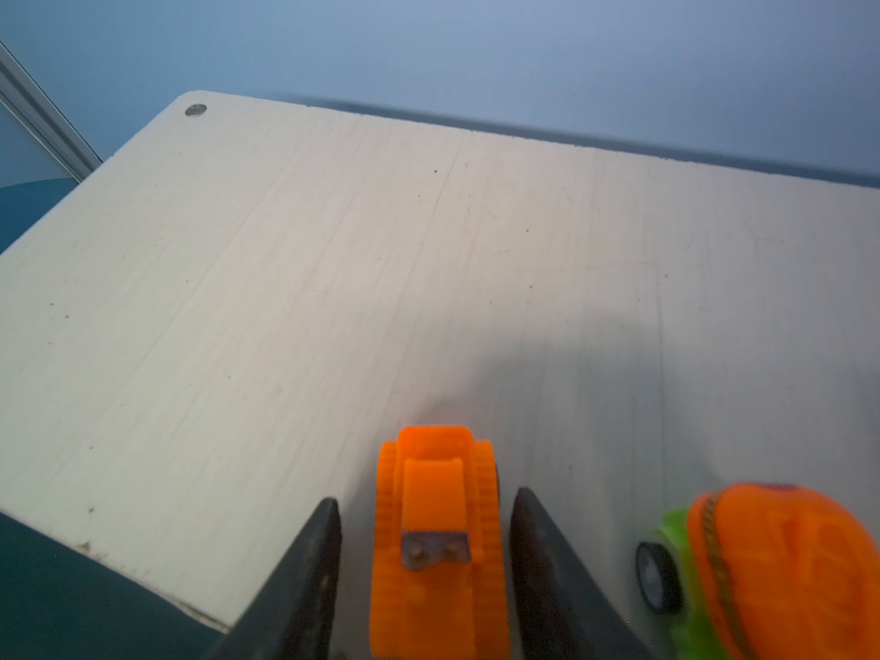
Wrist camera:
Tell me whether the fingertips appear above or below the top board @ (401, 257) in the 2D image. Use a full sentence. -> In the 2D image, the fingertips are below the top board @ (401, 257).
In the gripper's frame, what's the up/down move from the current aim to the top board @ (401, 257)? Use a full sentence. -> In the eye-in-hand camera, the up/down gap between the gripper's aim and the top board @ (401, 257) is 1.5 inches up.
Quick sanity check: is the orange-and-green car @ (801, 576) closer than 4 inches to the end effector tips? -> yep
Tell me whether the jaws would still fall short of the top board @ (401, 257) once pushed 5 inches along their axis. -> nope
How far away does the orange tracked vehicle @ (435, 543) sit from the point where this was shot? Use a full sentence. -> From the viewpoint of this photo, the orange tracked vehicle @ (435, 543) is 2.7 inches away.
